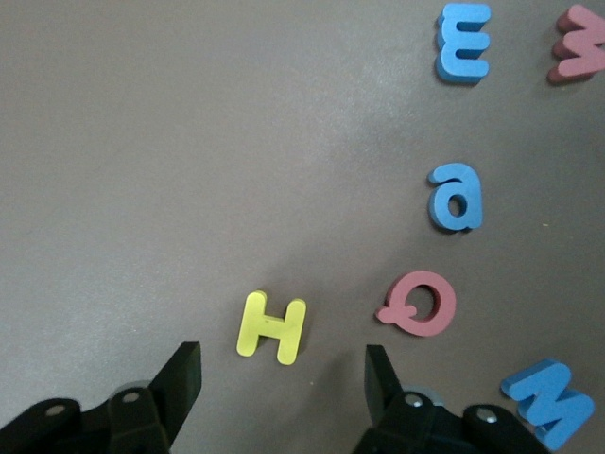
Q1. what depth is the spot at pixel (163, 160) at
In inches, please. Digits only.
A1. 7.4

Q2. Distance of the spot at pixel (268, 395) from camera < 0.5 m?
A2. Yes.

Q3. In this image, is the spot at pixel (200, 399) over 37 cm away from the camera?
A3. No.

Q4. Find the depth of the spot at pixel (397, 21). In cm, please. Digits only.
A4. 18.9

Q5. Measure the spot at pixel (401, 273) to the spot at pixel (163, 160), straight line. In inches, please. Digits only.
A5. 5.3

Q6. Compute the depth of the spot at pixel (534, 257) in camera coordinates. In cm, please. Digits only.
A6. 18.8

